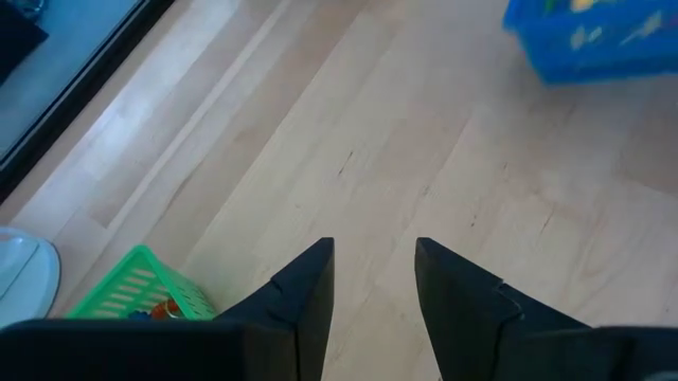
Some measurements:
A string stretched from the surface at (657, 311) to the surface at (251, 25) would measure 39.7 cm.
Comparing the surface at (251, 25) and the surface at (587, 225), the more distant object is the surface at (251, 25).
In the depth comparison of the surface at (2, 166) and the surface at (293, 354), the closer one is the surface at (293, 354).
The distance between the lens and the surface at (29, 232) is 33.1 cm.
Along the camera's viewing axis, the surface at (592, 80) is 23.4 cm out.
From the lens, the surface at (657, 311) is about 18.2 cm away.
